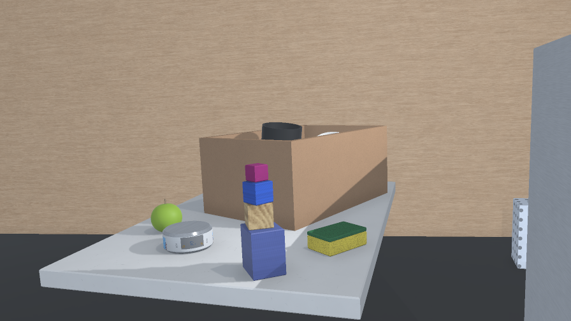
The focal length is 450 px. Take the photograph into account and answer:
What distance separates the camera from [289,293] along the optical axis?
0.58m

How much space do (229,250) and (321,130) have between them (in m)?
0.56

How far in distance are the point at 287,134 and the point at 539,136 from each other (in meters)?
0.61

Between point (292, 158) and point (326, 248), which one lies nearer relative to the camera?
point (326, 248)

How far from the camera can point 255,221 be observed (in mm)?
628

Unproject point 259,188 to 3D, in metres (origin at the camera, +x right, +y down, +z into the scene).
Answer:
(-0.037, 0.038, 0.619)

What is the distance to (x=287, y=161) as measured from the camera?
0.83 meters

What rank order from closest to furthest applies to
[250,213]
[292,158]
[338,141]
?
[250,213]
[292,158]
[338,141]

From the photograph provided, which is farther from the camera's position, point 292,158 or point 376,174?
point 376,174

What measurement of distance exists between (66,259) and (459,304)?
199.7 centimetres

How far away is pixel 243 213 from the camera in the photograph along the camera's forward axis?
0.93 meters

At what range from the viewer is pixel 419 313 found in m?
2.15

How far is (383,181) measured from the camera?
1.11 metres

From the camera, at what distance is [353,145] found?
39.09 inches

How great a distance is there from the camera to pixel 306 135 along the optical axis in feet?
4.13

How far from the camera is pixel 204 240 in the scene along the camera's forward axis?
755 mm

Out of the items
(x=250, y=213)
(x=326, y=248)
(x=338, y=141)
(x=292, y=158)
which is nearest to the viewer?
(x=250, y=213)

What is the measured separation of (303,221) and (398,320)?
1463mm

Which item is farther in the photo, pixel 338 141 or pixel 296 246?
pixel 338 141

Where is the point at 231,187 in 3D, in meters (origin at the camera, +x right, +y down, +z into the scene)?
(-0.115, 0.057, 0.942)

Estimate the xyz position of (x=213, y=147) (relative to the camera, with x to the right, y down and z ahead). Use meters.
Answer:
(-0.155, -0.028, 0.961)

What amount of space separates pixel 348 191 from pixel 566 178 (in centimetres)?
42.5

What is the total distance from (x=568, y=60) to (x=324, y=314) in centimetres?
69.3
